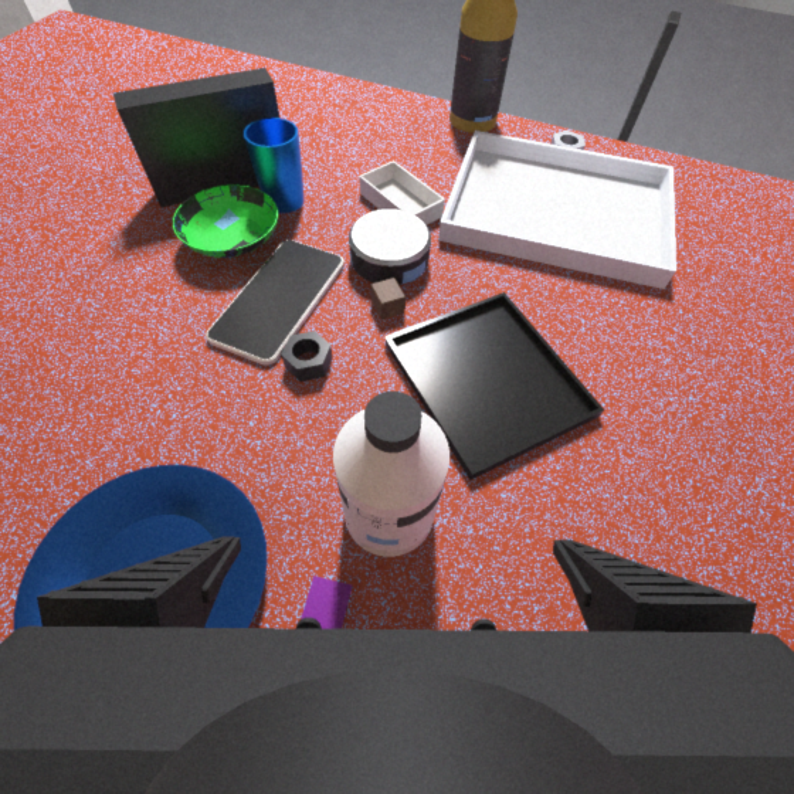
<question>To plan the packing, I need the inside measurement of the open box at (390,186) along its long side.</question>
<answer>8.9 cm</answer>
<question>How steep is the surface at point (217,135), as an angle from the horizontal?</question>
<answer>90°</answer>
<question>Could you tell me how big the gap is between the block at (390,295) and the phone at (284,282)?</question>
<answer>4.6 cm</answer>
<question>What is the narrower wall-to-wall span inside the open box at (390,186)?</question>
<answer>4.8 cm</answer>
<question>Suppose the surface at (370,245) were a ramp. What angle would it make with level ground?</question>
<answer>1°</answer>
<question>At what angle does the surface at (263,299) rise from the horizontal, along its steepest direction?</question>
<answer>0°</answer>
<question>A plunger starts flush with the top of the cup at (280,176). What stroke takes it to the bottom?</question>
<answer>7.4 cm</answer>
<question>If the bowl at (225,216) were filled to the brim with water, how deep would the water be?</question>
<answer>2.5 cm</answer>
